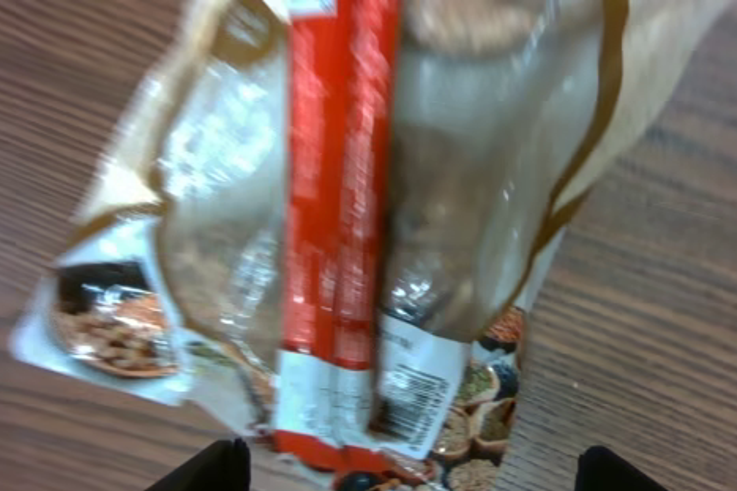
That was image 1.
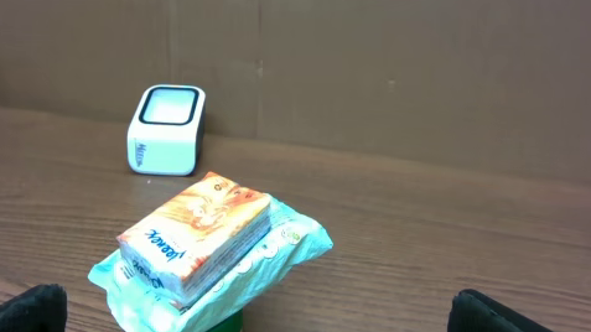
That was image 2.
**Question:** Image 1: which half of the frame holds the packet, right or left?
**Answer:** right

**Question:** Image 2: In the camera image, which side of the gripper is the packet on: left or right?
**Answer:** left

